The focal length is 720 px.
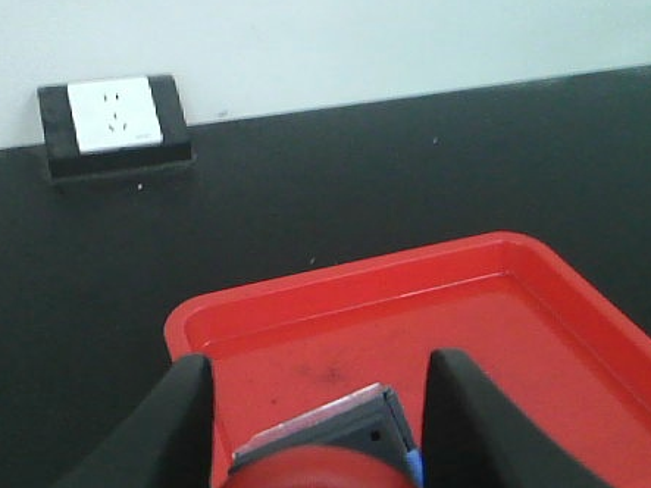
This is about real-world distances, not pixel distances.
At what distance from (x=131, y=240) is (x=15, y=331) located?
0.464 ft

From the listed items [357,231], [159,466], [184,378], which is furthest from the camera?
[357,231]

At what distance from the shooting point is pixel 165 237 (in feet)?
2.230

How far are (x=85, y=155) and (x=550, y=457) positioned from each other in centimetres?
73.3

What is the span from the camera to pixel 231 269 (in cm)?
64.1

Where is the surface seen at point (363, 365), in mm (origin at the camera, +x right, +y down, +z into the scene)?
(29, 91, 547)

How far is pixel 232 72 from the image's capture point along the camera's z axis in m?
0.861

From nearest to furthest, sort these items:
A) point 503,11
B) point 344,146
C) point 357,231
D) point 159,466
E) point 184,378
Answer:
point 159,466 < point 184,378 < point 357,231 < point 344,146 < point 503,11

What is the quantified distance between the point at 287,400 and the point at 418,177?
0.353m

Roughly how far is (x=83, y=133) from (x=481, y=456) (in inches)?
29.13

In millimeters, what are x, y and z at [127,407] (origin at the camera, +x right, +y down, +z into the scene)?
(-138, 115, 513)

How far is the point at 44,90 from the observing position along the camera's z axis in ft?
2.558

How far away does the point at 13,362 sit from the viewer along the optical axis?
54.3 centimetres

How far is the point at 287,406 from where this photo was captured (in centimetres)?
51.1

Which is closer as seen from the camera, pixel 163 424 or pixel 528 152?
pixel 163 424

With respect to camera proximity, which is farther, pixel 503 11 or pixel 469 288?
pixel 503 11

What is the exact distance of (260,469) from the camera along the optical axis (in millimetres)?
93

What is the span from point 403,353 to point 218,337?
14.3cm

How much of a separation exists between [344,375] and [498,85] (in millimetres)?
611

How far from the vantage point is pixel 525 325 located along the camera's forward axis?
0.592m

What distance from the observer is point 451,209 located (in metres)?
0.736

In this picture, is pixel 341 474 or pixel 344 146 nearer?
pixel 341 474

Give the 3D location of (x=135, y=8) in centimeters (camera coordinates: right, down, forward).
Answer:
(-20.4, -25.5, 77.9)
